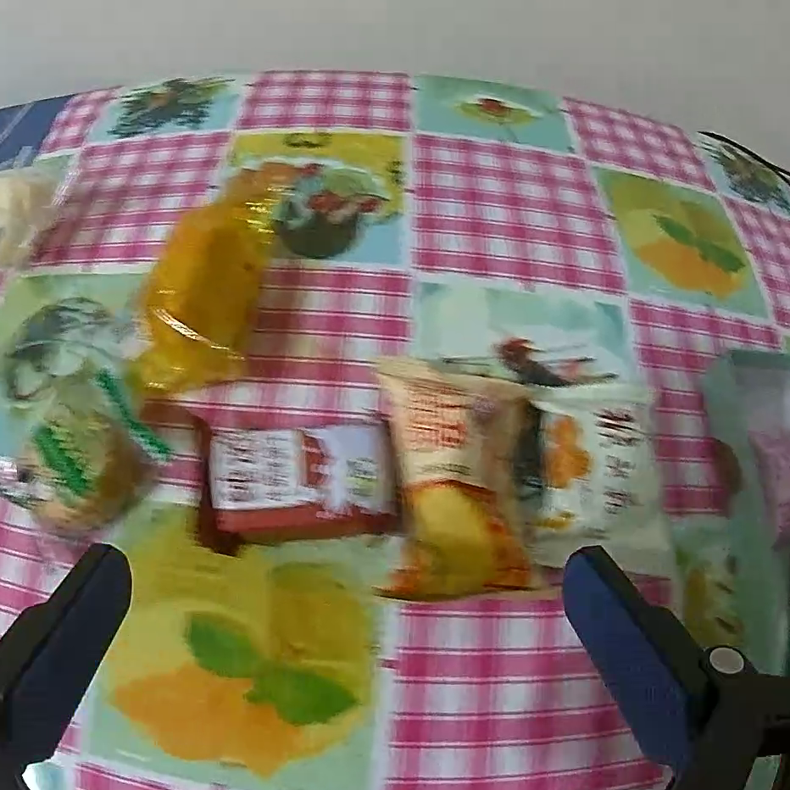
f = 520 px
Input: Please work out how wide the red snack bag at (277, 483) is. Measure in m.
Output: 0.041 meters
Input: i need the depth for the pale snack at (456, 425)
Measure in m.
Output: 0.176 meters
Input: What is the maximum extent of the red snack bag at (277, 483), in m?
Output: 0.071 meters
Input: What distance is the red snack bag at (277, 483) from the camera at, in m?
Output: 0.185 meters
